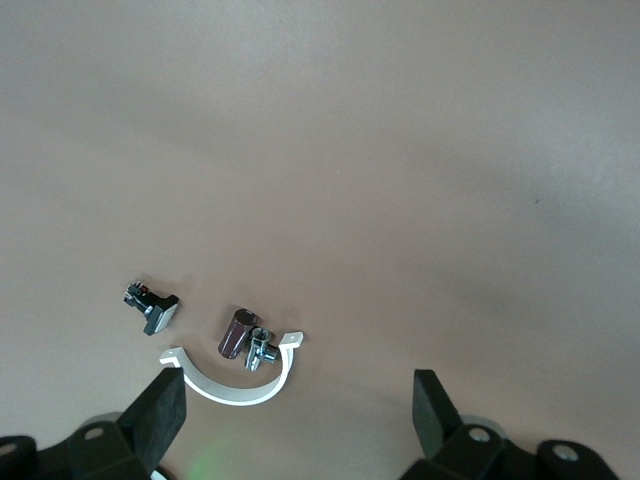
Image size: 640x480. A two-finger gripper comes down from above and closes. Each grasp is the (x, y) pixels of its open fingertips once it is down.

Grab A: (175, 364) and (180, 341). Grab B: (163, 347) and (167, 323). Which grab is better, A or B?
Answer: A

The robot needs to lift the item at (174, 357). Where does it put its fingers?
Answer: [[158, 349], [193, 358]]

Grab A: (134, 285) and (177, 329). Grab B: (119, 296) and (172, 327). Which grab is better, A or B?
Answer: B

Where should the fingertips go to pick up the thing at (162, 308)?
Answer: [[122, 289], [176, 319]]

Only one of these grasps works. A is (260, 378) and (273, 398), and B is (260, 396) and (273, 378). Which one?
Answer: A

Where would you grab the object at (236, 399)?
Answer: [[264, 376], [278, 395]]

